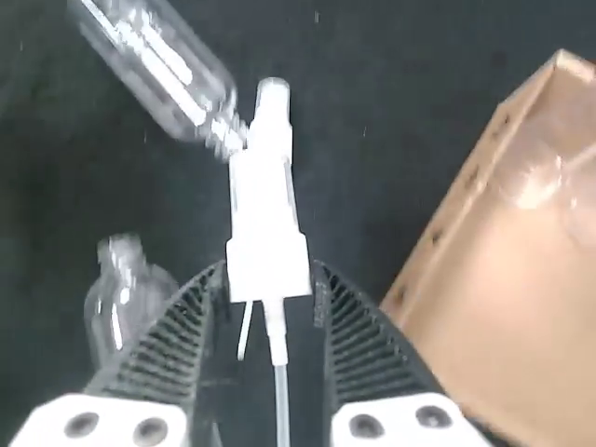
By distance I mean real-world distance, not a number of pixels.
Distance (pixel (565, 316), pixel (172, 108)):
8.7 inches
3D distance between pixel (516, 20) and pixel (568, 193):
3.9 inches
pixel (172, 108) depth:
8.2 inches
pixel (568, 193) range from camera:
8.8 inches
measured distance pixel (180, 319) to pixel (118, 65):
6.4 inches
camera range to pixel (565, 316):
8.3 inches
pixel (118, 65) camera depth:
8.5 inches
